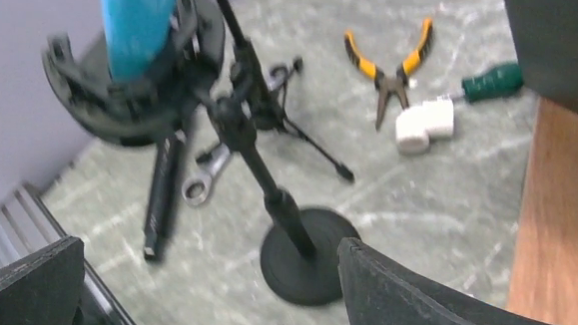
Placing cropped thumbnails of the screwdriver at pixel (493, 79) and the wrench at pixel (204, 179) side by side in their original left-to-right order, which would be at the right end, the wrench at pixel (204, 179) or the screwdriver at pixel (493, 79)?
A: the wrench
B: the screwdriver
B
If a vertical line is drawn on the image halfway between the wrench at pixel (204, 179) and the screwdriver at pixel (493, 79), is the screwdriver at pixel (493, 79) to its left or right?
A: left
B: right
B
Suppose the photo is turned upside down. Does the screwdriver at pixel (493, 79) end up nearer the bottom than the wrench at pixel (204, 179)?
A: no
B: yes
B
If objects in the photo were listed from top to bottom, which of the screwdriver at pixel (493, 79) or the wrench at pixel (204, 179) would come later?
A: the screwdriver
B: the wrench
B
